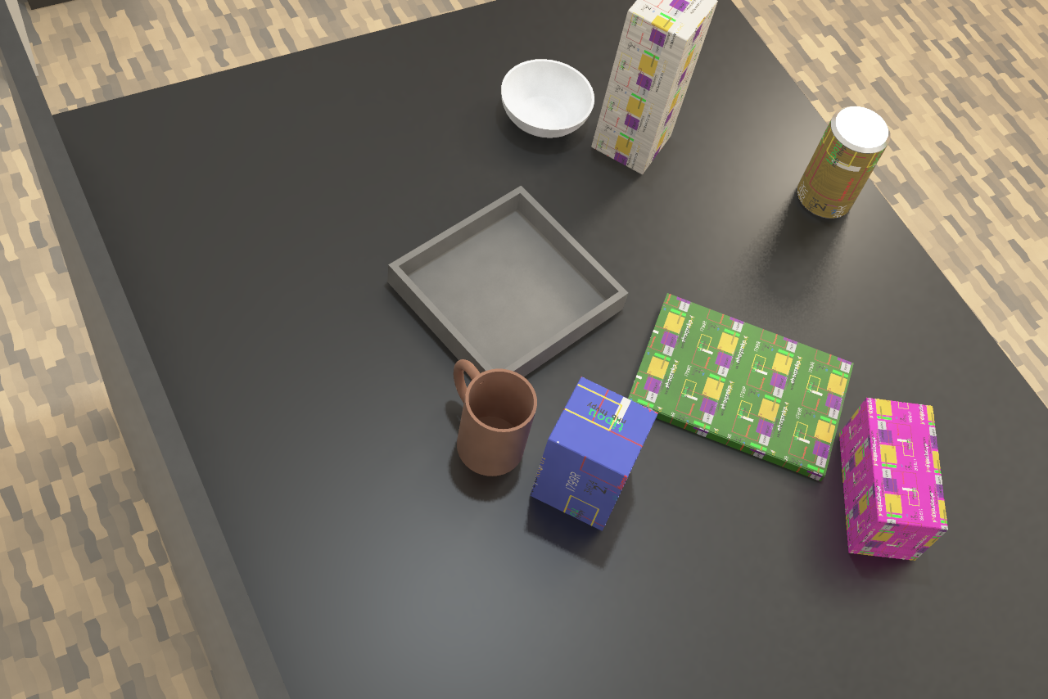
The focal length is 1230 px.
**Question:** Who is nearer to the camera, the box at pixel x=591, y=453 or the book at pixel x=743, y=386?
(A) the box
(B) the book
**Answer:** (A) the box

**Question:** In this image, is the spot at pixel x=760, y=368 over 310 cm away from the camera?
(A) No
(B) Yes
**Answer:** (A) No

**Question:** What margin of depth does the bowl at pixel x=547, y=97 have over the spot at pixel x=796, y=511?
(A) 5 cm
(B) 24 cm
(C) 50 cm
(D) 11 cm
**Answer:** (B) 24 cm

**Question:** How far off is the spot at pixel x=670, y=73 from whoever took this picture?
(A) 126 cm
(B) 37 cm
(C) 68 cm
(D) 234 cm
**Answer:** (A) 126 cm

**Question:** I'd like the distance from the camera to the spot at pixel x=766, y=437.
(A) 64 cm
(B) 123 cm
**Answer:** (B) 123 cm

**Question:** Distance of the spot at pixel x=607, y=384 from the lens?
(A) 58 cm
(B) 125 cm
(C) 13 cm
(D) 27 cm
**Answer:** (B) 125 cm

**Question:** I'd like the distance from the camera to the spot at pixel x=568, y=119.
(A) 142 cm
(B) 214 cm
**Answer:** (A) 142 cm

**Question:** What's the depth of the spot at pixel x=469, y=429 in this frame?
(A) 415 cm
(B) 174 cm
(C) 268 cm
(D) 112 cm
**Answer:** (D) 112 cm

